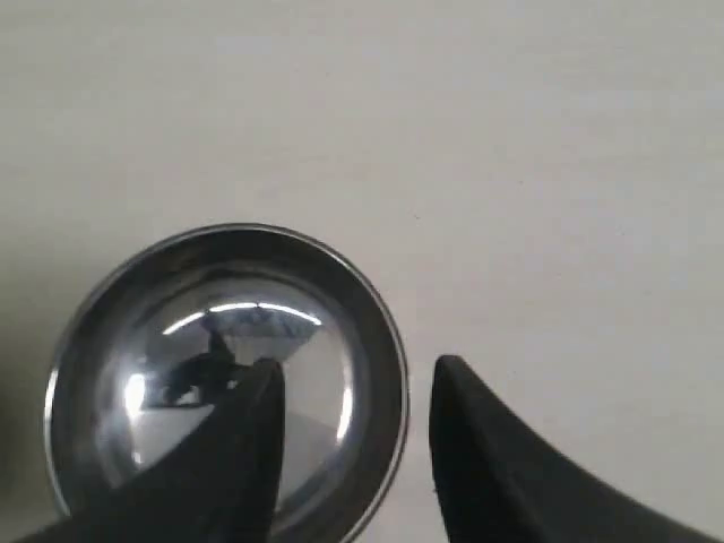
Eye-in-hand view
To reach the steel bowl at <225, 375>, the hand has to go left.
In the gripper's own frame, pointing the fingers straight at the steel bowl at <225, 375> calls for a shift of 6 cm left and 8 cm down.
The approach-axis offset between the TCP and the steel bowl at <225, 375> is 13 cm.
